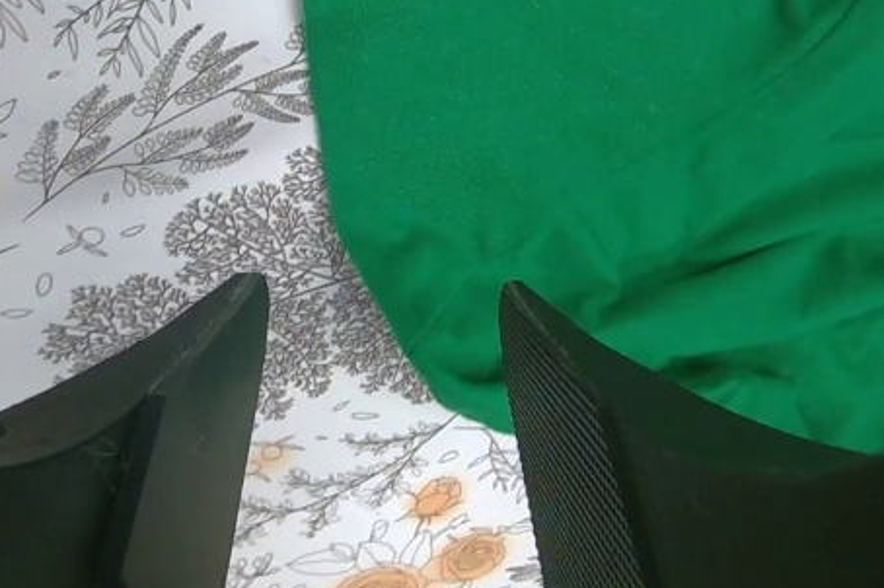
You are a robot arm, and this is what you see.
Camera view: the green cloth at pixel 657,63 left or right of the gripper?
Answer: right
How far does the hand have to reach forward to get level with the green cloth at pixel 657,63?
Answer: ~0.086 meters
